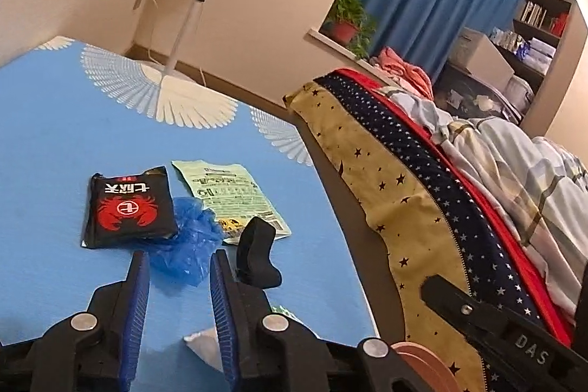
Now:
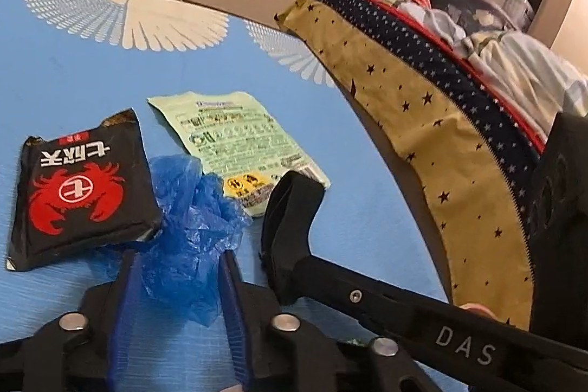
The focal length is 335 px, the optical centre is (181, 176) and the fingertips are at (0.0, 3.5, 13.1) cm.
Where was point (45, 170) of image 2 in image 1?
[107, 194]
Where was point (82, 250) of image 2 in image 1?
[130, 240]
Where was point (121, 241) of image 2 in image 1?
[154, 237]
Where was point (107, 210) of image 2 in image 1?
[146, 221]
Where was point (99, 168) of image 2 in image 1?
[143, 198]
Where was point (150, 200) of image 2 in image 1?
[172, 219]
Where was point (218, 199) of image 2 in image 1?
[211, 223]
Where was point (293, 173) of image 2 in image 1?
[259, 219]
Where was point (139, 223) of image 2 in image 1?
[165, 229]
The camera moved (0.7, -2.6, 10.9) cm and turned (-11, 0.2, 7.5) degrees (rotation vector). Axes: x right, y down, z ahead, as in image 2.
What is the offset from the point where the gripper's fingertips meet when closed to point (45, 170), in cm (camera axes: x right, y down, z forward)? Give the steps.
Same point in image 1: (107, 194)
Lens distortion: too large to triangulate
Estimated depth ~ 15.9 cm
Right of the camera ~ -6.9 cm
Down from the camera ~ -0.3 cm
Offset = (right, down, depth) - fingertips = (-6.9, -0.3, 15.9) - (0.0, 3.5, 13.1) = (-6.9, -3.8, 2.8) cm
Between the fingers? no
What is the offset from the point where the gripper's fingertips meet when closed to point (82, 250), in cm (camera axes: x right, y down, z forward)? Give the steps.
Same point in image 1: (130, 240)
Lens distortion: small
Without the rotation = (130, 240) rotated by (11, -0.2, -7.5) degrees = (134, 181)
Parallax in y = 181 - 250 = -69 px
Pixels from centre = 181 - 176 = 5 px
Depth = (focal length * move down - pixels from centre * move ahead) / parallax = (335 * (-2.6) - 5 * 10.9) / (-69) = (-871 - 54.5) / (-69) = -925.5 / (-69) = 13.4 cm
Right of the camera ~ -4.1 cm
Down from the camera ~ 3.1 cm
Offset = (right, down, depth) - fingertips = (-4.1, 3.1, 13.4) - (0.0, 3.5, 13.1) = (-4.1, -0.4, 0.3) cm
Between the fingers? maybe
